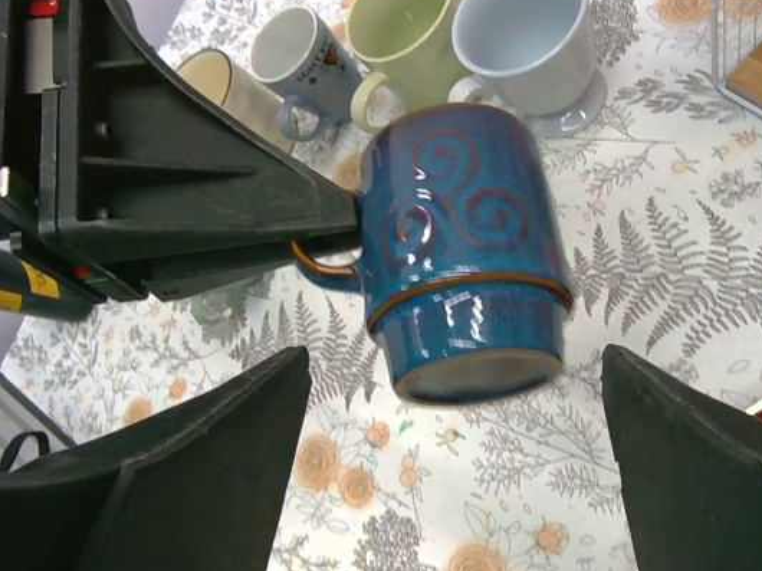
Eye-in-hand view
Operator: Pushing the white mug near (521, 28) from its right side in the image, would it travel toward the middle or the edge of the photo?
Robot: The middle
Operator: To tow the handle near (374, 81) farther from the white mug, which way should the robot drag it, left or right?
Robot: Left
